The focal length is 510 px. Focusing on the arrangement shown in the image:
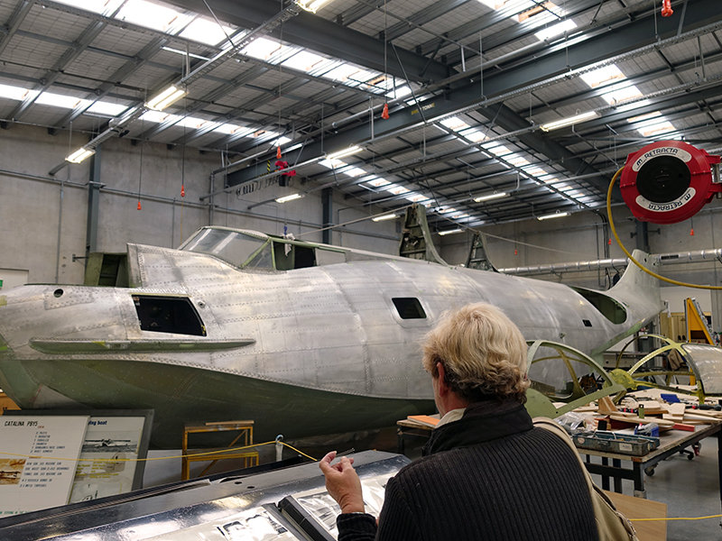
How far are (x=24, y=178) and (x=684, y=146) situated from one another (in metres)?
19.7

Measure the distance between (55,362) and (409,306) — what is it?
4600 millimetres

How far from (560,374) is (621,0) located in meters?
8.99

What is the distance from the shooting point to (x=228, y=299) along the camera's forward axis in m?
6.17

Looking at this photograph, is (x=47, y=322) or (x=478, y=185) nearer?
(x=47, y=322)

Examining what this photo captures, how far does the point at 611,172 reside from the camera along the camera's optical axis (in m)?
21.2

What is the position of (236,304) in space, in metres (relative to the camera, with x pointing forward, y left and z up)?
(6.18, 1.51, -0.41)

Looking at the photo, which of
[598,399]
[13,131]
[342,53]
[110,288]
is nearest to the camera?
[110,288]

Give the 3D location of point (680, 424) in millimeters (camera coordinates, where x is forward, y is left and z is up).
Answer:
(5632, -3524, -1699)

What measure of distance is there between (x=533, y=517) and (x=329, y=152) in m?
16.4

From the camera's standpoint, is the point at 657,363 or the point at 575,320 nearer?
the point at 575,320

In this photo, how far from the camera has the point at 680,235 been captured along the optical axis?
25.0 metres

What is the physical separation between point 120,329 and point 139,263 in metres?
1.02

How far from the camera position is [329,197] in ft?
87.8

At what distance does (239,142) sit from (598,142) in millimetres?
14270

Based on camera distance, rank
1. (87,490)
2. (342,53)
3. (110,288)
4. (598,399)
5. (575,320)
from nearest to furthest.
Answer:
1. (87,490)
2. (110,288)
3. (598,399)
4. (575,320)
5. (342,53)

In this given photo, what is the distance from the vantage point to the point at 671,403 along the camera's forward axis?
726 centimetres

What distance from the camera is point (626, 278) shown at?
47.6 feet

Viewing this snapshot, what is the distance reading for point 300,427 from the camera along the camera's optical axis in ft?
21.6

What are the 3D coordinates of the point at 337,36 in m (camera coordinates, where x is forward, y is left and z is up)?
(12.19, 0.57, 5.59)

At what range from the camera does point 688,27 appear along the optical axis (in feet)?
34.6

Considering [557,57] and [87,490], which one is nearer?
[87,490]

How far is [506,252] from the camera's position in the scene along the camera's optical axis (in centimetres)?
3134
